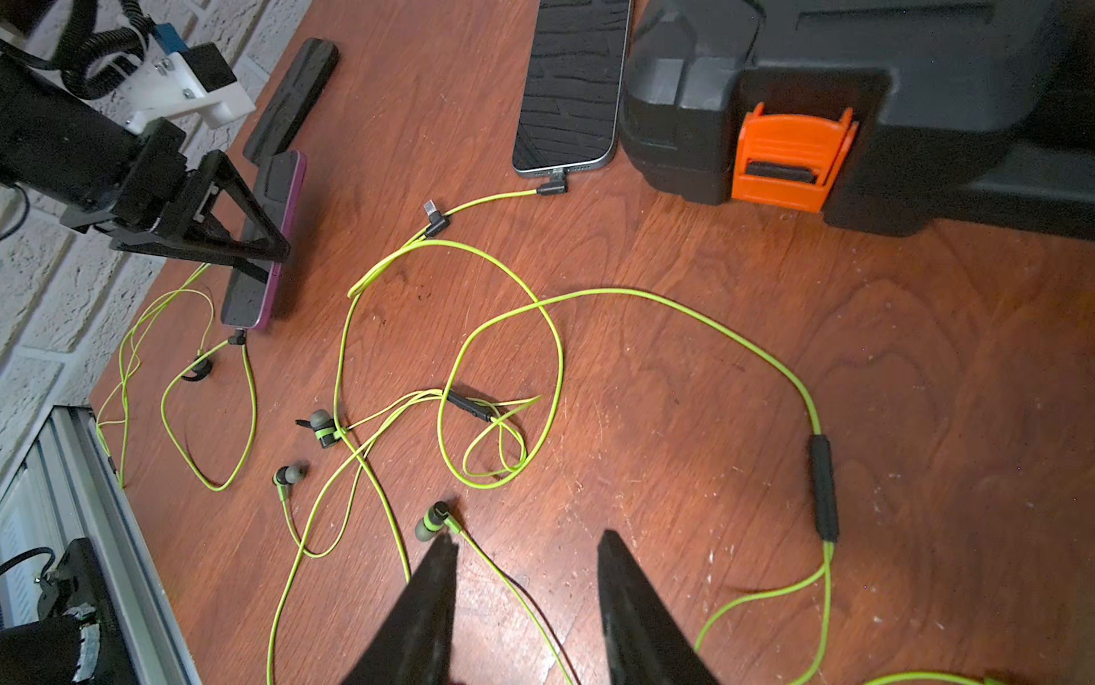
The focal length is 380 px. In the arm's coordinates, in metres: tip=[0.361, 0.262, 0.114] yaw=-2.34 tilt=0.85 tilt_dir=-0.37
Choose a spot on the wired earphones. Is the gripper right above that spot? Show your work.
Wired earphones: at (824, 486)
Where the gripper would land: (616, 513)
Gap right in the picture ≈ 0.082 m
Gap up in the picture ≈ 0.014 m
Picture right, in the arm's axes = (cos(yaw), sin(yaw)) = (cos(-2.34), sin(-2.34)) = (-0.696, -0.718)
Picture up, in the arm's axes = (-sin(yaw), cos(yaw)) = (0.718, -0.696)
Move = gap right * picture right + gap up * picture up = 0.082 * (-0.696, -0.718) + 0.014 * (0.718, -0.696) = (-0.047, -0.069) m
Target = tip + move = (0.361, 0.262) + (-0.047, -0.069) = (0.314, 0.193) m
Distance to move = sqrt((-0.047)^2 + (-0.069)^2) = 0.083 m
Lined up (within 0.02 m)? 0.083 >= 0.02, so no
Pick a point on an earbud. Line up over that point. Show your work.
Earbud: at (429, 522)
Where the gripper would land: (616, 513)
Gap right in the picture ≈ -0.098 m
Gap up in the picture ≈ -0.007 m
Picture right, in the arm's axes = (cos(yaw), sin(yaw)) = (cos(-2.34), sin(-2.34)) = (-0.696, -0.718)
Picture up, in the arm's axes = (-sin(yaw), cos(yaw)) = (0.718, -0.696)
Move = gap right * picture right + gap up * picture up = -0.098 * (-0.696, -0.718) + (-0.007) * (0.718, -0.696) = (0.063, 0.075) m
Target = tip + move = (0.361, 0.262) + (0.063, 0.075) = (0.424, 0.337) m
Distance to move = sqrt(0.063^2 + 0.075^2) = 0.098 m
Already lined up (within 0.02 m)? 0.098 >= 0.02, so no
